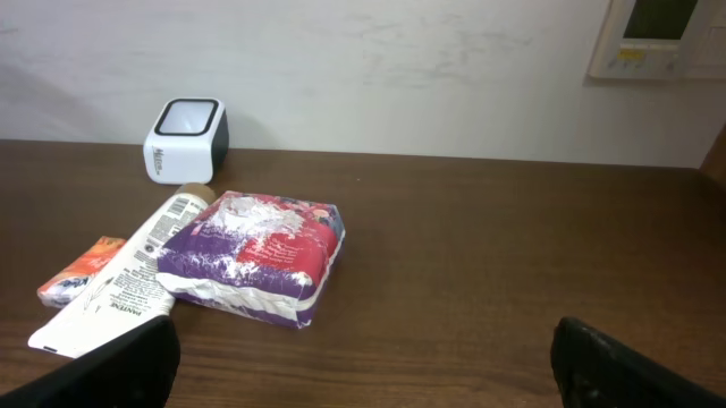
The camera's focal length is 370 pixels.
With the tan cap at 195,188 and the white tube compared, the object at the smaller distance from the fingertips is the white tube.
The horizontal direction the tan cap at 195,188 must move in the image to reach the orange packet is left.
The orange packet is the target; the vertical direction the tan cap at 195,188 needs to travel in the image is down.
